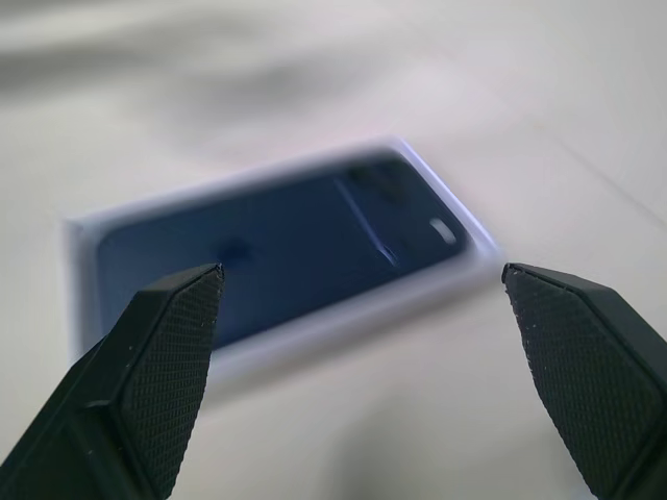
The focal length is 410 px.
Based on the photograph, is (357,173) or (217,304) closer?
(217,304)

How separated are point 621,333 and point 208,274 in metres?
0.08

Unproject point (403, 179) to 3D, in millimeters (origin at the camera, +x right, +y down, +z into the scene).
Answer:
(40, -37, 220)

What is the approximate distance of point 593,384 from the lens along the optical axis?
69 millimetres

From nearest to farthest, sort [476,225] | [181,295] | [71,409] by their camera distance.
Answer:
[71,409], [181,295], [476,225]

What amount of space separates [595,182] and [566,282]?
0.19m

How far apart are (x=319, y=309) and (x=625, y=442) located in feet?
0.39

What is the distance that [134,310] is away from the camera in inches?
2.78

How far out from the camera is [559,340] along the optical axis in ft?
0.26

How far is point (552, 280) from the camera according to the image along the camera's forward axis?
84 mm

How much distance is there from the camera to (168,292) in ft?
0.25

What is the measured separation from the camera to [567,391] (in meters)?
0.08

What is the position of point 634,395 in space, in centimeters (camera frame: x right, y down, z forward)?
(4.5, 2.2, 6.0)

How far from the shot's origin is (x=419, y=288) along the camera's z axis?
0.18 metres

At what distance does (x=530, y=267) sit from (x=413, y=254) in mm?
92

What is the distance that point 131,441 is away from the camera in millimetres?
58

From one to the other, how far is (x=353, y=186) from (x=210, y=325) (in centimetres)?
13.7

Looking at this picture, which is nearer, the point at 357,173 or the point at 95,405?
the point at 95,405

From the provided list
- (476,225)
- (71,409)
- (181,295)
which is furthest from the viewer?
(476,225)

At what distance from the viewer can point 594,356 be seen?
68 millimetres

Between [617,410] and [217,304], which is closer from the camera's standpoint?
[617,410]

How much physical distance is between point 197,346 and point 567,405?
0.235ft

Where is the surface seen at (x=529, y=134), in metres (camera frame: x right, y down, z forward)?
(0.127, -0.072, 0.257)
